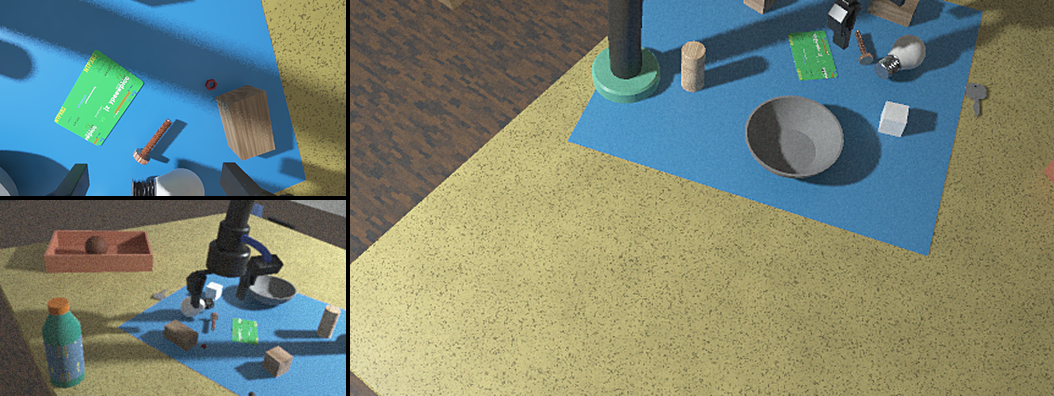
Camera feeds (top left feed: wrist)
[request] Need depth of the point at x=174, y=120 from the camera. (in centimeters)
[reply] 19.1 centimeters.
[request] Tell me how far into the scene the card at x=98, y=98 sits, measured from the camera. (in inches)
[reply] About 6.6 inches from the camera.
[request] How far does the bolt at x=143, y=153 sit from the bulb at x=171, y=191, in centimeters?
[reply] Approximately 4.6 centimeters.
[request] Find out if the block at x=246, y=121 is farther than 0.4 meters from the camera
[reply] Nope.
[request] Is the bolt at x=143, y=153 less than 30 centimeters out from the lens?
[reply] Yep.
